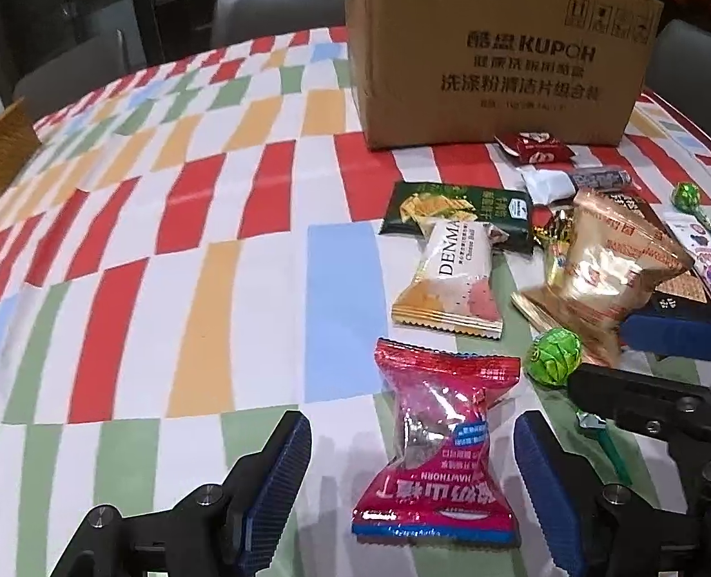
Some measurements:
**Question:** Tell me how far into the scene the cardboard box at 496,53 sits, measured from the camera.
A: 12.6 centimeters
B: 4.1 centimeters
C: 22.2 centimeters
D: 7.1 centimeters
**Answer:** C

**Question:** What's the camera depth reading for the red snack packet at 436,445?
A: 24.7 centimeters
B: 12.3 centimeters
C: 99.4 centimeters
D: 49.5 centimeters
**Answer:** B

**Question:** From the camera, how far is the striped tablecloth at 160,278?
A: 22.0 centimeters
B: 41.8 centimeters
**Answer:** A

